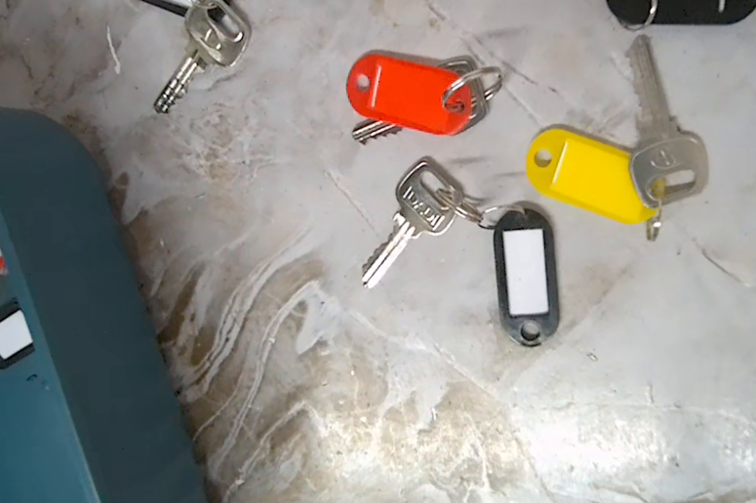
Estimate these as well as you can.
Prompt: Depth of the loose keys at <416, 95> from the viewer?
Response: 239 millimeters

Prompt: What is the longest measurement of the loose keys at <416, 95>?
Response: 56 millimeters

